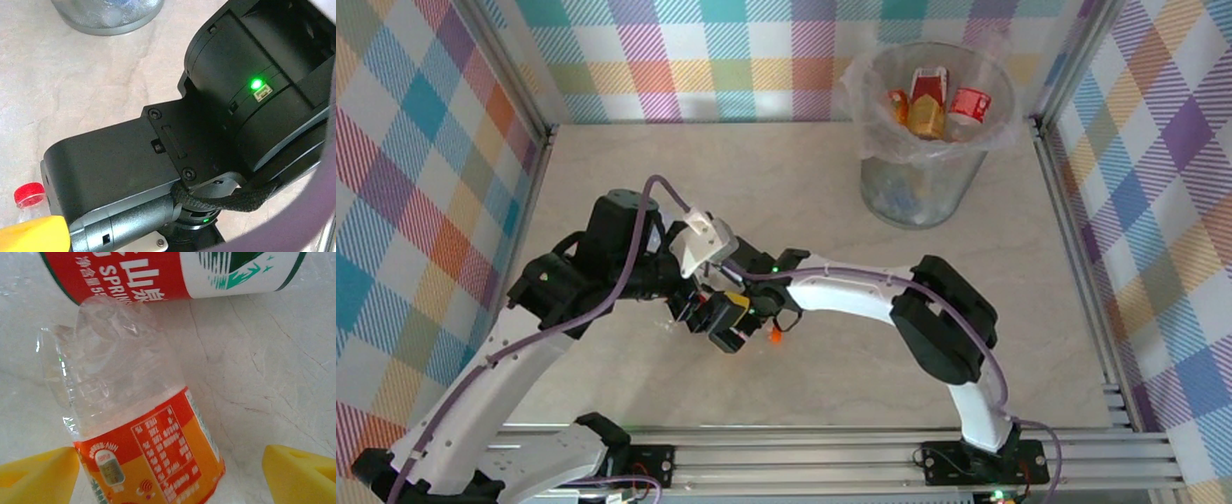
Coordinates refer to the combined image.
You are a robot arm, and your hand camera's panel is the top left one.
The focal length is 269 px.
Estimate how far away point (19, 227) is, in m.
0.080
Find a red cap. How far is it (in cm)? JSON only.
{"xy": [29, 195], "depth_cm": 32.0}
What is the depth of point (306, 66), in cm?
10.6
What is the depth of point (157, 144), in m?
0.136
